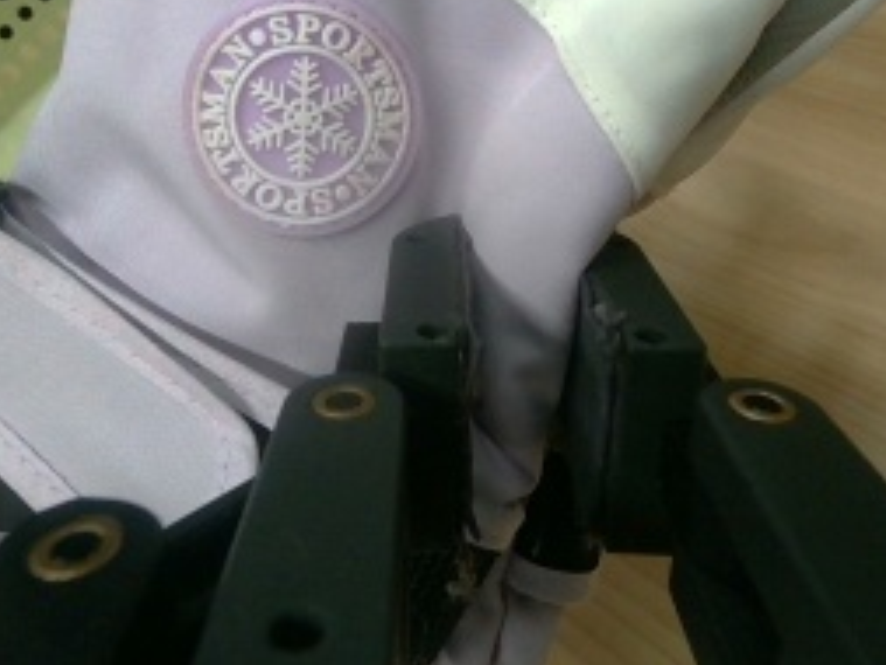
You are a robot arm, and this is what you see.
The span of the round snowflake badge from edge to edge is 1.0 inches.
